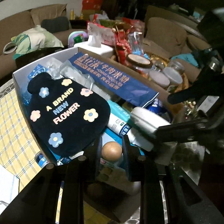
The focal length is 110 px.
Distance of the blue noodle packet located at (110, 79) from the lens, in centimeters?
20.9 centimeters

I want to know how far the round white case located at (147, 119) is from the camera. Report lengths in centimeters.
12.2 centimeters

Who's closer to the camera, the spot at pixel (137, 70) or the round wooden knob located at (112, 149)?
The round wooden knob located at (112, 149)

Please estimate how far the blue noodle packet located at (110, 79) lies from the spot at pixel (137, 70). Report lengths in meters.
0.151 meters

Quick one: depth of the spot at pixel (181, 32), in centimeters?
90.0 centimeters

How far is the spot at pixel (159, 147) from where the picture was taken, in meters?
0.140 meters

